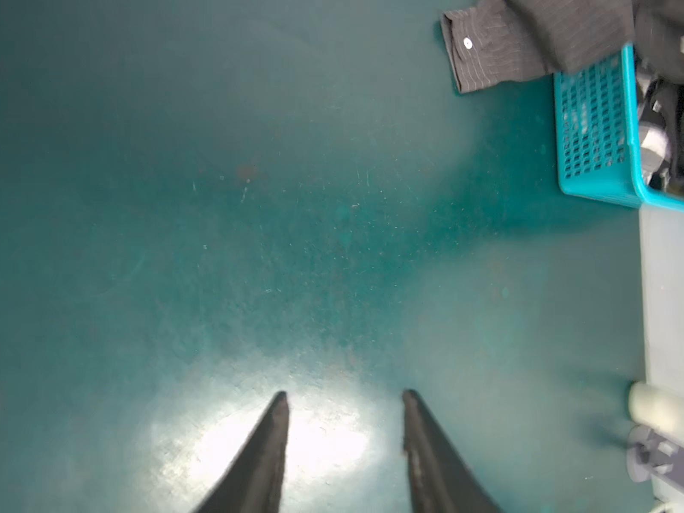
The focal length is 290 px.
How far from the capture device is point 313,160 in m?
0.268

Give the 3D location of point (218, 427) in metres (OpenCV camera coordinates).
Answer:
(-0.096, 0.124, 0.228)

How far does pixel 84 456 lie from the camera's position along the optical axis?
196 mm

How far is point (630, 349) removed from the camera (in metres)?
0.483

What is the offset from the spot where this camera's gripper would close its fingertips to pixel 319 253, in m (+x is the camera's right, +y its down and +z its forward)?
(-0.021, -0.052, 0.171)

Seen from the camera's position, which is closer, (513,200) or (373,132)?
(373,132)

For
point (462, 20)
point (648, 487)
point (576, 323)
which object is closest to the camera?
point (462, 20)

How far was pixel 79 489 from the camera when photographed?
0.639 feet

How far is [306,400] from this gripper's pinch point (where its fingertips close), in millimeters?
178

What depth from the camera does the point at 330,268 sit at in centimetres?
27.0

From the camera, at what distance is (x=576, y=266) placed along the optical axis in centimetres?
42.8

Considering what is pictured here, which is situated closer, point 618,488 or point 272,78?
point 272,78

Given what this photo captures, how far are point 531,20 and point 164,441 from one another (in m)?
0.572

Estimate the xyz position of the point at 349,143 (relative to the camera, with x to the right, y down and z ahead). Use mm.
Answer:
(7, -105, 283)

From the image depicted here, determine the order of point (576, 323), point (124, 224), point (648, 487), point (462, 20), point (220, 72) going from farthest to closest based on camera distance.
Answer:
1. point (648, 487)
2. point (576, 323)
3. point (462, 20)
4. point (220, 72)
5. point (124, 224)

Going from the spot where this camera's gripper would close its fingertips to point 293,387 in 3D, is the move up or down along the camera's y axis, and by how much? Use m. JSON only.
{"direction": "down", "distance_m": 0.057}

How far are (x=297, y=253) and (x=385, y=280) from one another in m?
0.094

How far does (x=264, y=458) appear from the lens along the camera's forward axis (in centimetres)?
7.2

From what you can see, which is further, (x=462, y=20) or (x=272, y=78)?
(x=462, y=20)

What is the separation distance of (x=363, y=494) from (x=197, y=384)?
18.4cm

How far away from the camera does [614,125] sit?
33.9cm

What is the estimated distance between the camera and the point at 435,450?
2.85 inches

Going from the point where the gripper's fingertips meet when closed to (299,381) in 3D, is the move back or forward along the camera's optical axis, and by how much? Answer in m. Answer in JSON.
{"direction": "forward", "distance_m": 0.159}

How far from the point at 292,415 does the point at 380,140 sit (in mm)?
260

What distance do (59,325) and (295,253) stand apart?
0.542 ft

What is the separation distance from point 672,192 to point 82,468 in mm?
668

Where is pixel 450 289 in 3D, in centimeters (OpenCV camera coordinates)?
(12.4, 3.5, 32.7)
